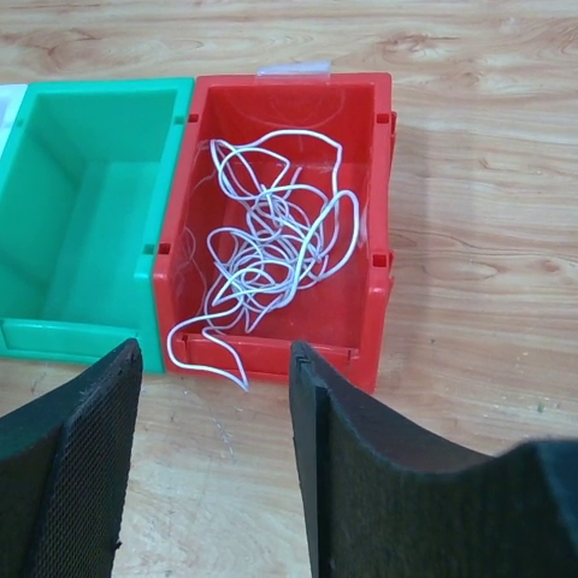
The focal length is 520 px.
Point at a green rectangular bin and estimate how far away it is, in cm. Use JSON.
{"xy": [66, 231], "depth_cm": 39.2}
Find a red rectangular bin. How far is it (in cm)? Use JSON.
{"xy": [336, 105], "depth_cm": 31.9}
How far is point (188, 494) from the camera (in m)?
0.305
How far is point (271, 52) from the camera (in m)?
0.430
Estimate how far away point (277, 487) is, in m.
0.298
